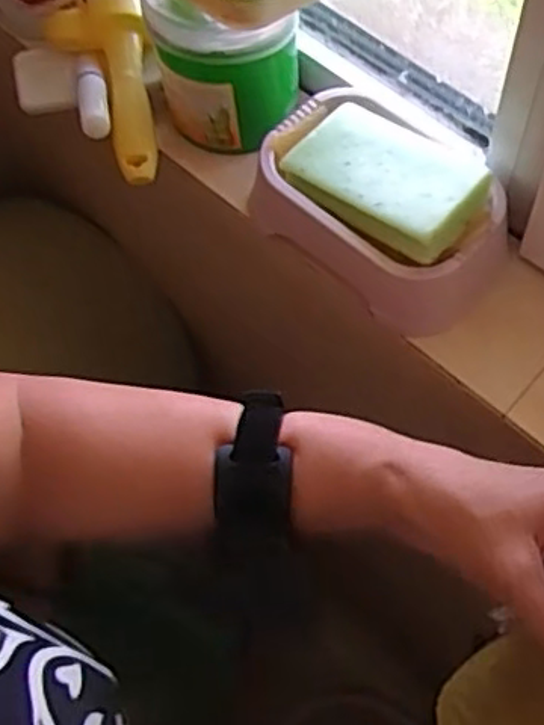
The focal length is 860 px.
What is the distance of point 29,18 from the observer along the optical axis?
625 millimetres

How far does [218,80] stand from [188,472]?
0.250 meters

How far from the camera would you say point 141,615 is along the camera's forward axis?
45.35 inches

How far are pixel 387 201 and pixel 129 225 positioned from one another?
1.446 ft

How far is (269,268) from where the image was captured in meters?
0.851

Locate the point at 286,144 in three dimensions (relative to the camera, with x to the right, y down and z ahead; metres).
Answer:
(0.010, -0.133, 0.516)

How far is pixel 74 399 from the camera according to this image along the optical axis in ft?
1.375

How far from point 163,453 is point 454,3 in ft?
1.020

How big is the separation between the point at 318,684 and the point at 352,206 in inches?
31.82

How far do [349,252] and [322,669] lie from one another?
0.780 metres

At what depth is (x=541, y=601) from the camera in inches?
15.19

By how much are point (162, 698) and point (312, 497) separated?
821mm

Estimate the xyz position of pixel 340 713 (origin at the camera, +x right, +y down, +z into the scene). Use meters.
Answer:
(0.091, 0.443, 1.105)

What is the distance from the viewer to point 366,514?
0.407 metres

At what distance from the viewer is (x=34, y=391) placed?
0.418m

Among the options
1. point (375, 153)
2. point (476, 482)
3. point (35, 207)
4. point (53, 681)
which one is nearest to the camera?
point (53, 681)

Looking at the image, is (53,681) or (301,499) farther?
(301,499)

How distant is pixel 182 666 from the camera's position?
1.140 meters

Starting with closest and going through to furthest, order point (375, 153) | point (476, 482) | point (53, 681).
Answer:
1. point (53, 681)
2. point (476, 482)
3. point (375, 153)

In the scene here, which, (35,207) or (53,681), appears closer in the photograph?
(53,681)

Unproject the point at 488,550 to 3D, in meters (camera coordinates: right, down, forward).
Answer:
(0.099, 0.085, 0.386)

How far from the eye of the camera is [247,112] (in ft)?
1.814
